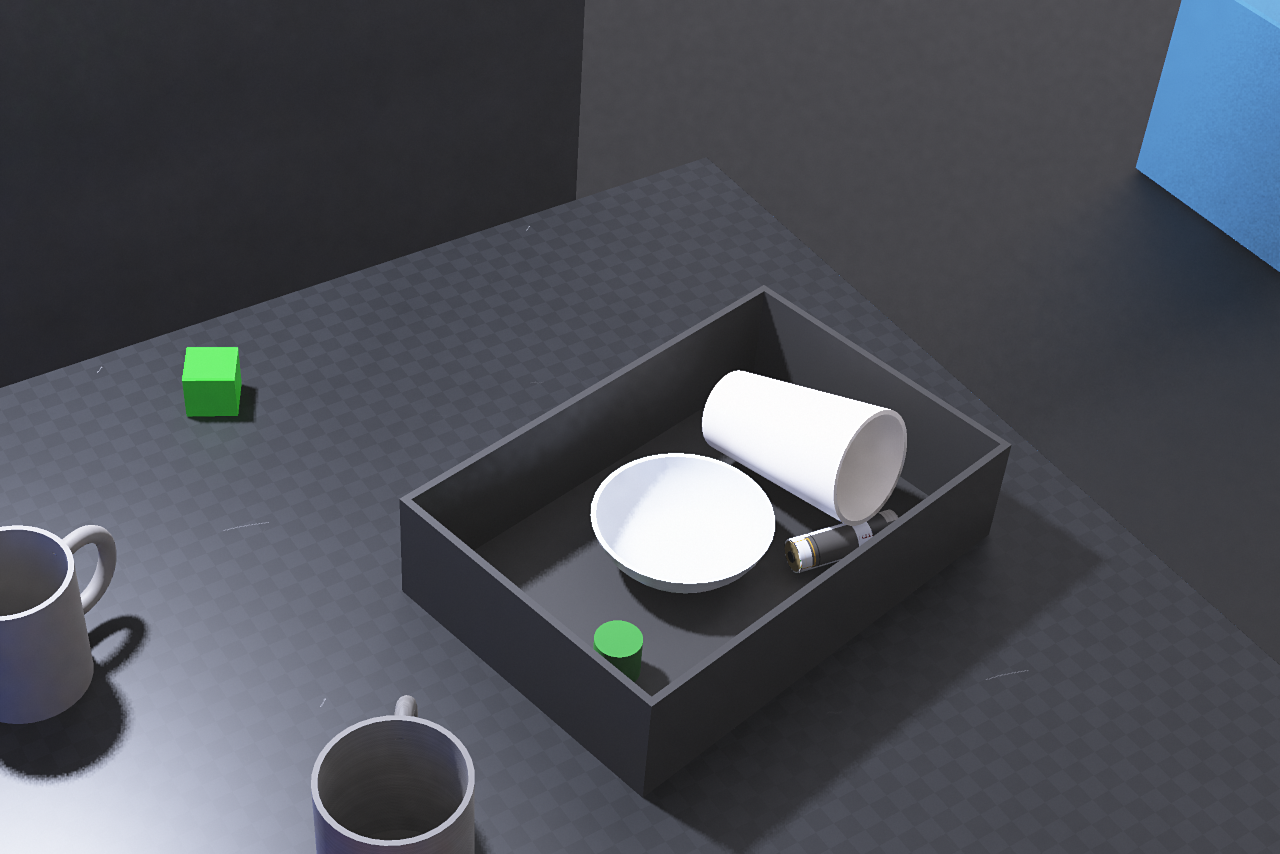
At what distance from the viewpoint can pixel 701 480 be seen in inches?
47.12

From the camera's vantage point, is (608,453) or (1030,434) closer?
(608,453)

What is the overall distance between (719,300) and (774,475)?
0.23 meters

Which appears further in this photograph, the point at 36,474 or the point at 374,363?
the point at 374,363

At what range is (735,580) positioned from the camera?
45.80 inches

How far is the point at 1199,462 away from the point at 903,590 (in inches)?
57.33

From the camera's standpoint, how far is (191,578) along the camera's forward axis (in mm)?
1143

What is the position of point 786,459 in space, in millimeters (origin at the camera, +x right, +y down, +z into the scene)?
(86, 19, 1159)

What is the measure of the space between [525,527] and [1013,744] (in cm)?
31.5

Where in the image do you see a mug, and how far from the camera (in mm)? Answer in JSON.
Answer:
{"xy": [394, 788], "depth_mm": 992}

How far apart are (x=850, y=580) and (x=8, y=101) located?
27.17 inches

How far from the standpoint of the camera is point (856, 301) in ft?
4.51

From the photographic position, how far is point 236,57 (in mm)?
1444

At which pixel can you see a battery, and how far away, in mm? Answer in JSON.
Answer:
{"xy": [832, 542], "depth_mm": 1164}

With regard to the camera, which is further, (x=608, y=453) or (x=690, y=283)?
(x=690, y=283)

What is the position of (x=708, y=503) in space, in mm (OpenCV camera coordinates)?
(42, 47, 1195)

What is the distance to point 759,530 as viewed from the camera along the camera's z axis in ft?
3.83

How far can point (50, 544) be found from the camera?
1.05 metres

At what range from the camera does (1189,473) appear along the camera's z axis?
8.151 ft
